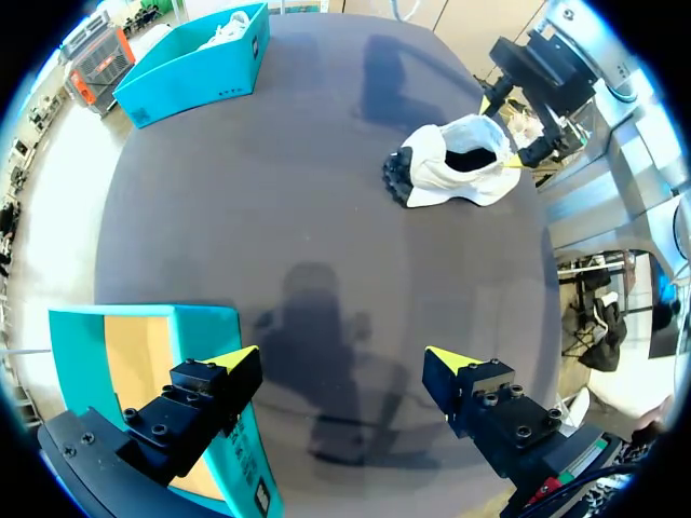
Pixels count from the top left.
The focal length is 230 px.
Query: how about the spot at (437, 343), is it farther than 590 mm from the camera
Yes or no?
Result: no
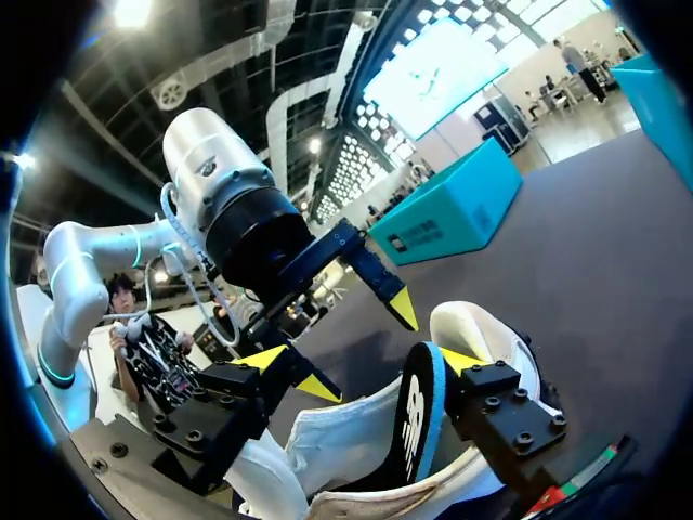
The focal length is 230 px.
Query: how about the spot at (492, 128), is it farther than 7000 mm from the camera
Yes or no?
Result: no
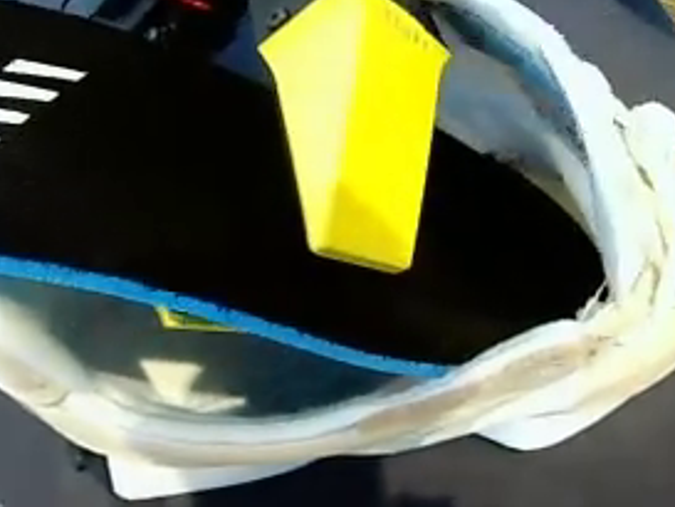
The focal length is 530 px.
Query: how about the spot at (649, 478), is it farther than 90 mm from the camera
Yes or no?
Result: yes
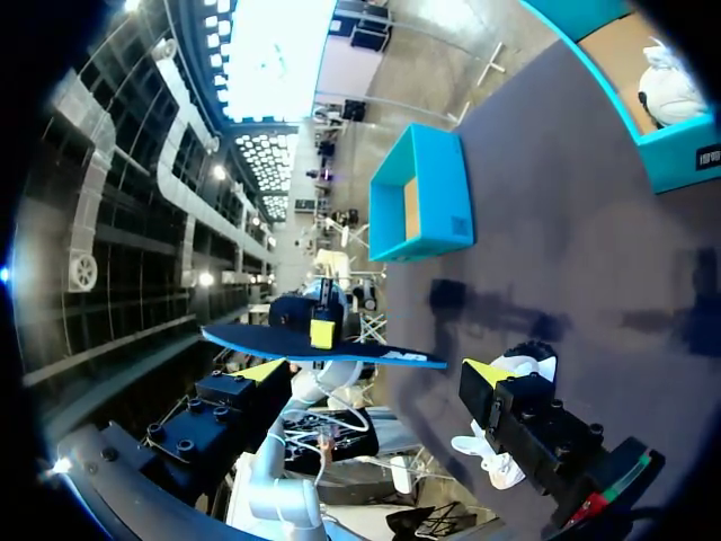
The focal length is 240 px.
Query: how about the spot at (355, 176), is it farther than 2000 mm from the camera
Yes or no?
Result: yes
